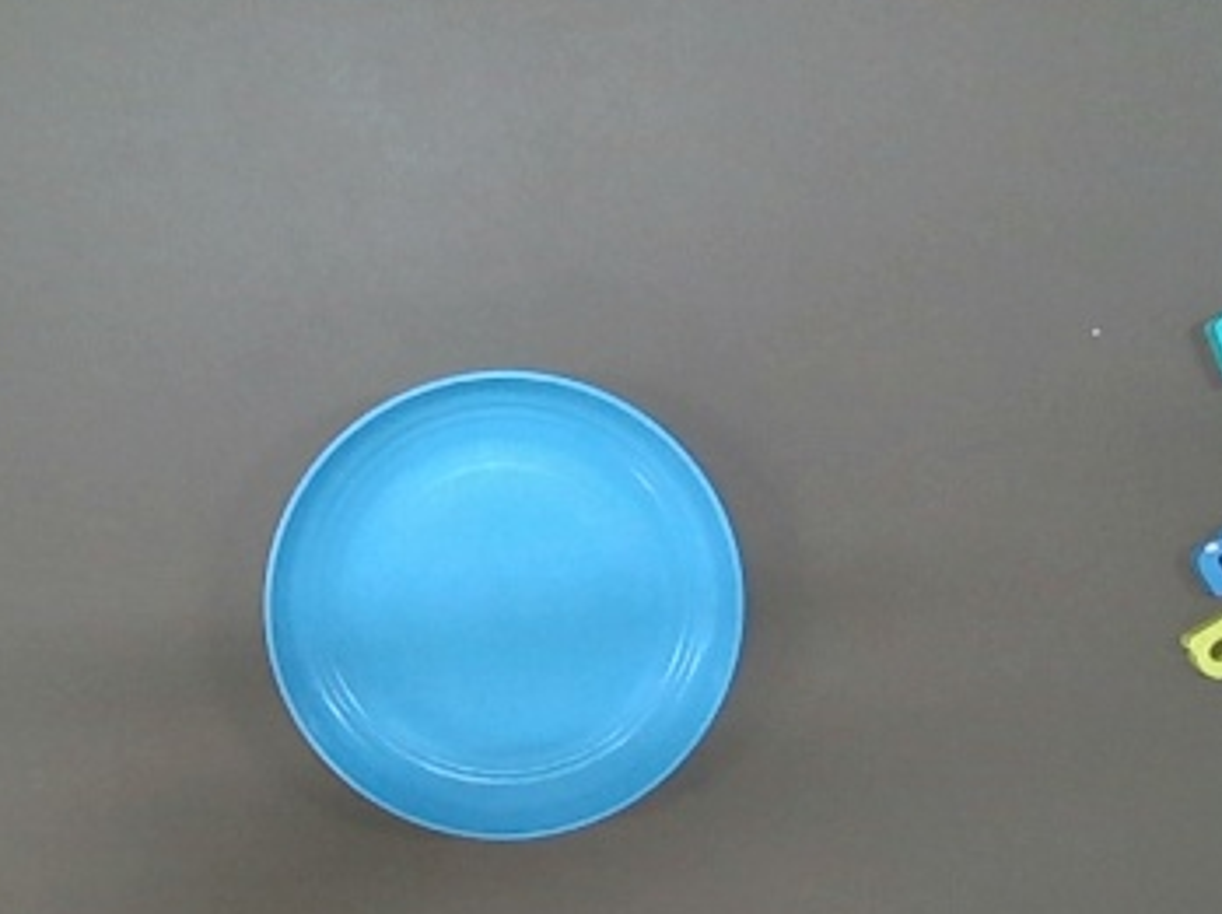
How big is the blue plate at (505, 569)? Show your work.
True size ≈ 19.5 cm
Edge pixels: (267, 605), (740, 605)
Size in the image = 740 - 267 = 473 px
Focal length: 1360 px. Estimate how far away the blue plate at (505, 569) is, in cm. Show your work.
Depth = focal length × true size / size in the image = 1360 × 19.5 / 473 = 56.1 cm
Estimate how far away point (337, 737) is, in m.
0.571
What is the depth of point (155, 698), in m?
0.585
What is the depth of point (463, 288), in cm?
56.4
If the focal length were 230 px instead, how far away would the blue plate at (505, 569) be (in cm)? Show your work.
Depth = focal length × true size / size in the image = 230 × 19.5 / 473 = 9.5 cm
